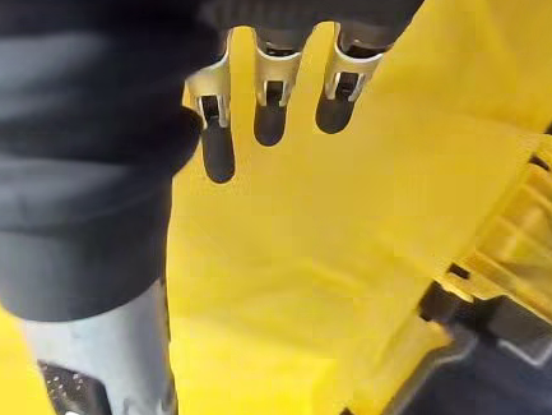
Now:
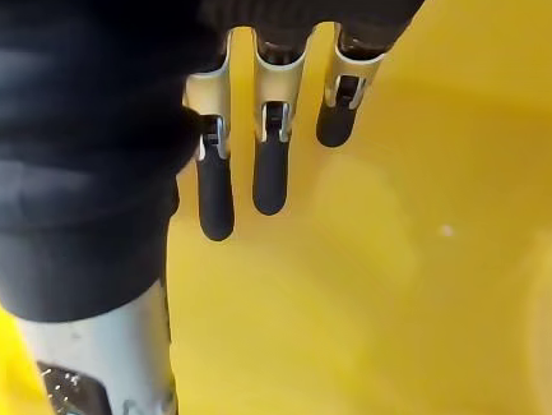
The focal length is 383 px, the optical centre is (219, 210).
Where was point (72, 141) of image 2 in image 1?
on the gripper
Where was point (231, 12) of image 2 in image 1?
on the gripper
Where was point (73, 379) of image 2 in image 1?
on the gripper
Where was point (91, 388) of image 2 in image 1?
on the gripper
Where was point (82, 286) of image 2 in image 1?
on the gripper
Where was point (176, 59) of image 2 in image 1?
on the gripper
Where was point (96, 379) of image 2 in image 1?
on the gripper
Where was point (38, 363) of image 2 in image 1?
on the gripper
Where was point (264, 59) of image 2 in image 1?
on the gripper
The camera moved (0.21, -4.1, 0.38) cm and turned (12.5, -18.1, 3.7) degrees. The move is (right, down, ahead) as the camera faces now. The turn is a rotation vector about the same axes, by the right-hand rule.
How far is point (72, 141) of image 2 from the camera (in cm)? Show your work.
Match in image 1: it moves with the camera, so can't triangulate
Estimated depth: about 5.0 cm
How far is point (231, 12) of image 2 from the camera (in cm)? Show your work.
Match in image 1: it moves with the camera, so can't triangulate
Estimated depth: about 6.2 cm
